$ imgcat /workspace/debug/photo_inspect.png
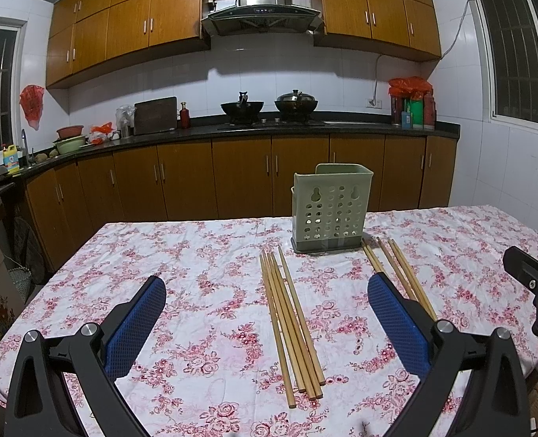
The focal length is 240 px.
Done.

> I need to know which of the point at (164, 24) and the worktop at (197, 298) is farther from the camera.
the point at (164, 24)
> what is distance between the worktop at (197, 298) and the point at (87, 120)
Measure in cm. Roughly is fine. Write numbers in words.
two hundred fifty-two centimetres
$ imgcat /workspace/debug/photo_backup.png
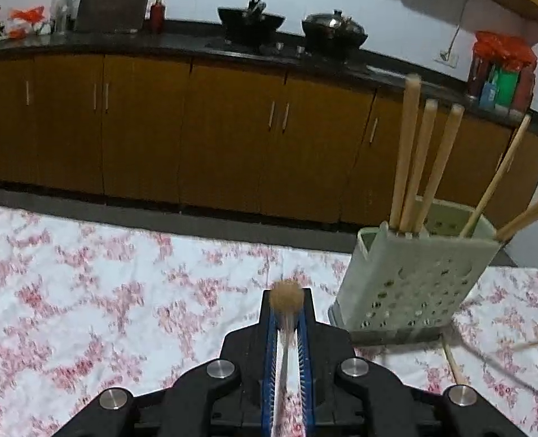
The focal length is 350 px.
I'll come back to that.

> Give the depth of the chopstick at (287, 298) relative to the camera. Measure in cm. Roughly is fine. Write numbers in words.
twelve centimetres
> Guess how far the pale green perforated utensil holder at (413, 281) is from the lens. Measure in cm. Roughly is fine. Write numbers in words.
twenty-nine centimetres
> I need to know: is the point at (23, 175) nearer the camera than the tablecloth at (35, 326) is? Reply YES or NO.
NO
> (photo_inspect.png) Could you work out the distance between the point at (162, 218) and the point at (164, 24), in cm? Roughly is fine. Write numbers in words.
one hundred forty-eight centimetres
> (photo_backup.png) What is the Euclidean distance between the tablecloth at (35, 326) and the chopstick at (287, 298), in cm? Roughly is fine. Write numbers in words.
twenty-nine centimetres
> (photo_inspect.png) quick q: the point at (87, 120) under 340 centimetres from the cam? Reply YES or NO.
YES
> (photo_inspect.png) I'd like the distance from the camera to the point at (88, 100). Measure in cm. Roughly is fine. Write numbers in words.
one hundred seventy-three centimetres
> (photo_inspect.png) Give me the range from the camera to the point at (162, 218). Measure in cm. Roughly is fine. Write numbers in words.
one hundred sixty-six centimetres
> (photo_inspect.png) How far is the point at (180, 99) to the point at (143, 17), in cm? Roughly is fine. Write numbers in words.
eighty-four centimetres
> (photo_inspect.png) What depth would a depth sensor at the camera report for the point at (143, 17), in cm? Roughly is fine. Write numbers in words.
one hundred eighteen centimetres
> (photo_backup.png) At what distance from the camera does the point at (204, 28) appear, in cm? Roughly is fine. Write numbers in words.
one hundred sixty-four centimetres
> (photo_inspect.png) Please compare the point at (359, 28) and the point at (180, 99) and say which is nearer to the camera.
the point at (359, 28)
